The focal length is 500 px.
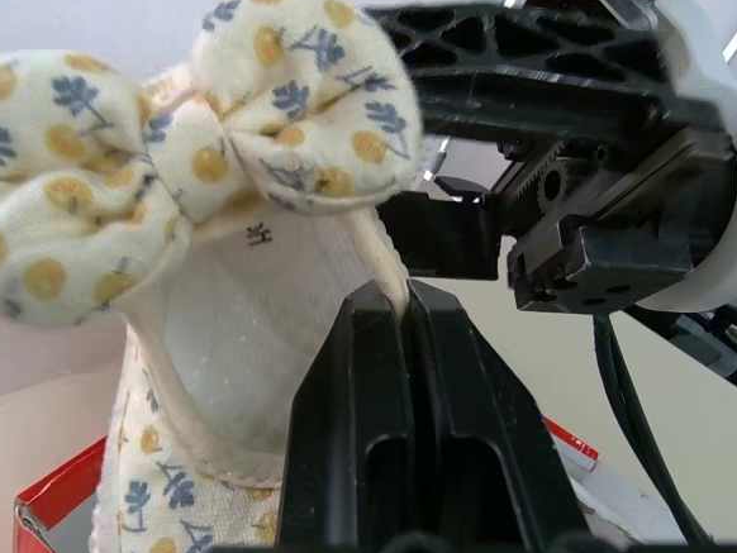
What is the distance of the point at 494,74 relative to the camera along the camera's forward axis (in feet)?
0.248

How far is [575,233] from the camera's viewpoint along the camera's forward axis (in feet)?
0.332

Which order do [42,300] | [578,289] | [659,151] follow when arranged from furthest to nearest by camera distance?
1. [578,289]
2. [659,151]
3. [42,300]

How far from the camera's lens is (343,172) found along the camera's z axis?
6.3 cm

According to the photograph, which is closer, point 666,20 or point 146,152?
point 146,152

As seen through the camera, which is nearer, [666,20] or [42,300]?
[42,300]

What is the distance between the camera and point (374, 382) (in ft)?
0.210

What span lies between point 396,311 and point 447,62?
0.134 ft

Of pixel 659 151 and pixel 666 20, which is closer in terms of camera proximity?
pixel 659 151

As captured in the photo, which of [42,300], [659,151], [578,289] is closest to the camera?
[42,300]

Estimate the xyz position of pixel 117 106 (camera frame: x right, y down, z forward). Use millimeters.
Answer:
(-31, -21, 60)

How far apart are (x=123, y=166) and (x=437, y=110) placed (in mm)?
45

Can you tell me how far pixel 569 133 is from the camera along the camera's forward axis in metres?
0.084

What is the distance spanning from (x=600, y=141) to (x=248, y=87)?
2.37 inches

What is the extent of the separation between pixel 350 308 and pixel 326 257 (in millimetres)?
38

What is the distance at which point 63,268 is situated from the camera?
0.058 m

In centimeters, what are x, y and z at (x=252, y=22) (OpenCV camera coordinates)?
(-1.4, -3.2, 6.1)

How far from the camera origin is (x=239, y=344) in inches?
4.41

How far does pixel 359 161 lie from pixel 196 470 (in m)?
0.072

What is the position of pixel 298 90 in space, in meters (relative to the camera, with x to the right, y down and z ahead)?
(-0.009, -0.024, 0.063)

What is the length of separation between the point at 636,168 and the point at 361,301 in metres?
0.056

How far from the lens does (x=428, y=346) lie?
69mm

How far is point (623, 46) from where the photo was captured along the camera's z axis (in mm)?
85
